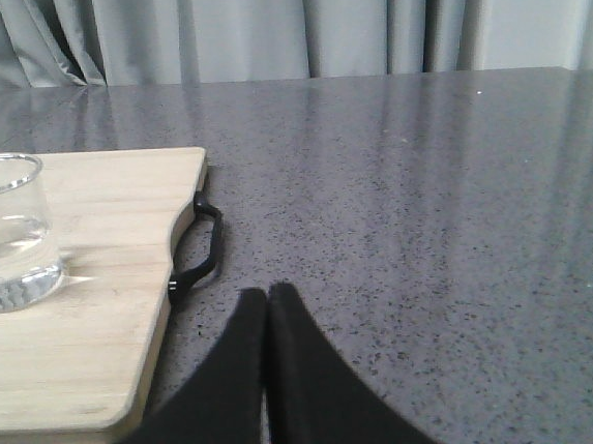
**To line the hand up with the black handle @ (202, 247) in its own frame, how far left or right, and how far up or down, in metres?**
It's 0.042 metres left and 0.077 metres down.

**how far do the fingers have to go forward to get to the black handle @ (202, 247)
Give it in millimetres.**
184 millimetres or so.

